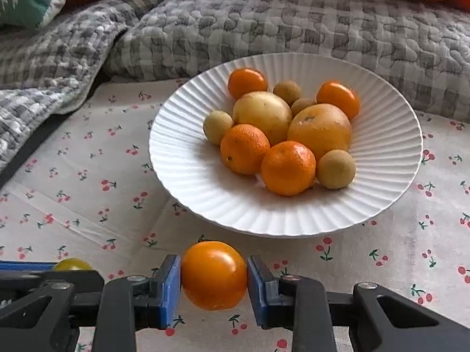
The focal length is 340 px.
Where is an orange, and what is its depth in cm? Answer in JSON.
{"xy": [212, 269], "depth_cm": 13.5}
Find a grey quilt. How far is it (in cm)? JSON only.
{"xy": [456, 63], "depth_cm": 26.8}
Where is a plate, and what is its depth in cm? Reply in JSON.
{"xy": [386, 131], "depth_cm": 24.5}
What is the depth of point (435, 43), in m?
0.28
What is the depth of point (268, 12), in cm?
34.9
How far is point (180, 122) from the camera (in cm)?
28.6
